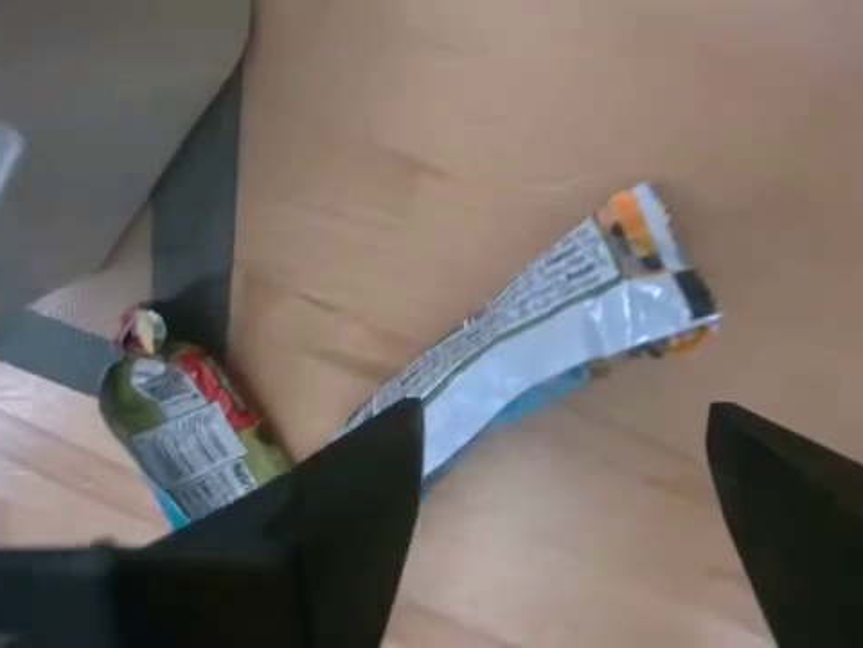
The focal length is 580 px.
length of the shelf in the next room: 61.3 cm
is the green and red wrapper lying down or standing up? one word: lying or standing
lying

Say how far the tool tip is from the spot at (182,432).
11.8 centimetres

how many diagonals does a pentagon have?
five diagonals

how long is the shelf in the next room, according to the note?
the note says it's 61.3 cm long.

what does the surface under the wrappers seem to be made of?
it looks like wood, or something with a wood-grain finish.

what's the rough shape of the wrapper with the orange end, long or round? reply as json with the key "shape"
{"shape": "long"}

